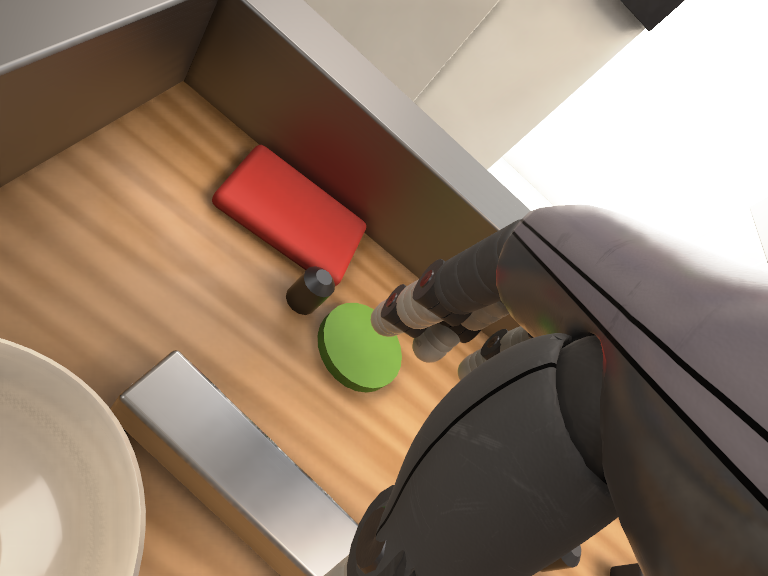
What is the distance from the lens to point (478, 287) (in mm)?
143

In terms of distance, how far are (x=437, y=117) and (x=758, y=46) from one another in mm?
1315

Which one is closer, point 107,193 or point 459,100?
point 107,193

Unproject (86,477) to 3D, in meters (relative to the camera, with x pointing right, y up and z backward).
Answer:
(-0.083, -0.053, -0.147)

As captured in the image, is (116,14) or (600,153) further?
(600,153)

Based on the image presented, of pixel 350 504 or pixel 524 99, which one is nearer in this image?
pixel 350 504

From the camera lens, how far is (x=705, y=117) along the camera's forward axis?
1.954 meters

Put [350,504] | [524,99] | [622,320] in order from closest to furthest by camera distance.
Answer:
[622,320] < [350,504] < [524,99]

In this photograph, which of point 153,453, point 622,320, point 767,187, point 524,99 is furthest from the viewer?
point 767,187

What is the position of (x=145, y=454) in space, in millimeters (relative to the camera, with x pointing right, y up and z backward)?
(-81, -56, -179)

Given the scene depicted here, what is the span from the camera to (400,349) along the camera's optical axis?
10.34 inches

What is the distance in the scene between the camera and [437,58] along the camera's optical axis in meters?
1.142

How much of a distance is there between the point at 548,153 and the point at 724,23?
717 mm

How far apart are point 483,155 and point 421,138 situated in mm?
1042

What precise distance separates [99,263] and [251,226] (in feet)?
0.221

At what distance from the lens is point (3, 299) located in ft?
0.579

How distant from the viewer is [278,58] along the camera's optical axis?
247 millimetres

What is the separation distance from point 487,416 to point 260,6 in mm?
230

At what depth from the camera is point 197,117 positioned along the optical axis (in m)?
0.267

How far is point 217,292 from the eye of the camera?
0.738 ft

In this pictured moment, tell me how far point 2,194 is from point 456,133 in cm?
114.4

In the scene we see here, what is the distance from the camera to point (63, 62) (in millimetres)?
171

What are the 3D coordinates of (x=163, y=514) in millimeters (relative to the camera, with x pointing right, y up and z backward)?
(-72, -74, -173)
